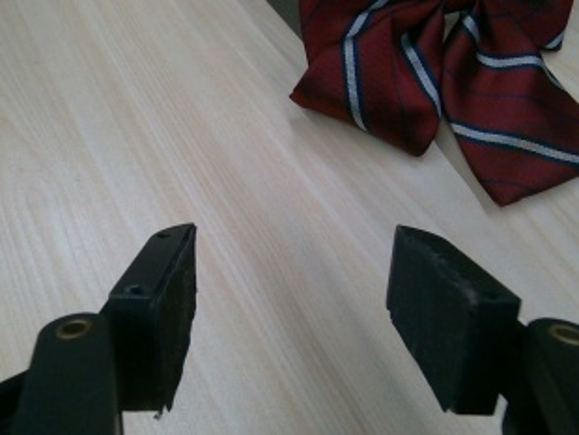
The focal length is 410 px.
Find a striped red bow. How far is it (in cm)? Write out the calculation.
Pixel: (389, 77)
Edges: (296, 102), (574, 102)
Apparent size = 574 - 296 = 278 px
Real size ≈ 12.2 cm
Depth = focal length · real size / apparent size = 410 · 12.2 / 278 = 18.0 cm
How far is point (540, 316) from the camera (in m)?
0.160
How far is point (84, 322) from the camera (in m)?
0.070
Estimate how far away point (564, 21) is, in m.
0.184
